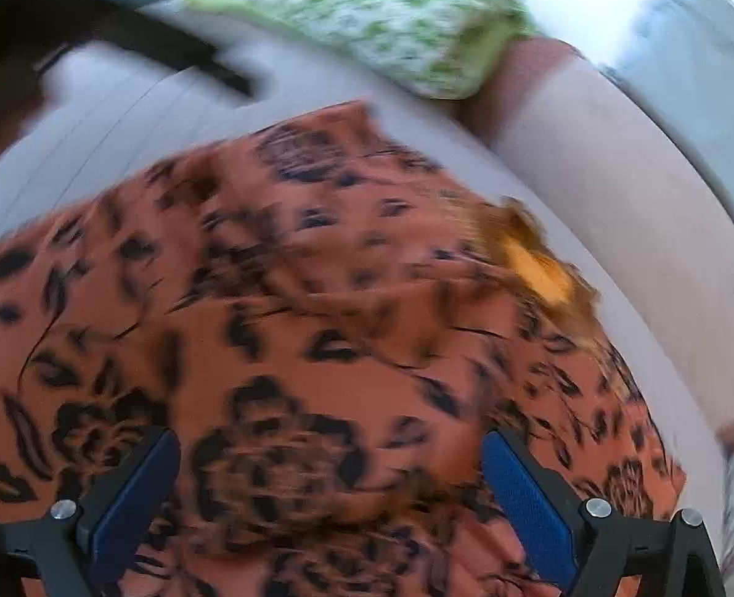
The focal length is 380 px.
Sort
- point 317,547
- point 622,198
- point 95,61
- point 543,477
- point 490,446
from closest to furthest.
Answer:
point 543,477 < point 490,446 < point 317,547 < point 95,61 < point 622,198

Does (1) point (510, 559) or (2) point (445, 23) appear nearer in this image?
(1) point (510, 559)

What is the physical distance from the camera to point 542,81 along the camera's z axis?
44.2cm

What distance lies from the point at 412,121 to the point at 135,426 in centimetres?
45.5

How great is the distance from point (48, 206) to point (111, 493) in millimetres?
226

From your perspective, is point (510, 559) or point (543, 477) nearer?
point (543, 477)

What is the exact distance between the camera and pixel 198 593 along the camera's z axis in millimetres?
103

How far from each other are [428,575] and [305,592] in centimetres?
6.3

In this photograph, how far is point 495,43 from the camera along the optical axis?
1.570 feet

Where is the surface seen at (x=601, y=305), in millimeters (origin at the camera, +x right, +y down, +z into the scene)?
(299, 6, 417)

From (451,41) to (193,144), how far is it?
13.86 inches

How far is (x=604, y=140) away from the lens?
0.417 metres

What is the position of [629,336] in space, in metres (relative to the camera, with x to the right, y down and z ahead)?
(0.351, 0.045, 0.414)

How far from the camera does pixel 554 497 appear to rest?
0.230ft

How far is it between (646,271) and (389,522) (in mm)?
464

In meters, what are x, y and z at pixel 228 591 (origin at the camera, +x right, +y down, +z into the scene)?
(-0.052, 0.116, 0.110)

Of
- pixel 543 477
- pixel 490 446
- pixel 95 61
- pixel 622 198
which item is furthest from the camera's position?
pixel 622 198

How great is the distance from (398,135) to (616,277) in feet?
1.101

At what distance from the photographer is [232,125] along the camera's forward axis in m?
0.304

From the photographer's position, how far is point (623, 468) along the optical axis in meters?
0.245

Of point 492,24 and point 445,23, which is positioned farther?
point 492,24

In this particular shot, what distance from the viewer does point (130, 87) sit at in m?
0.290

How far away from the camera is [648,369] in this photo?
1.294 ft
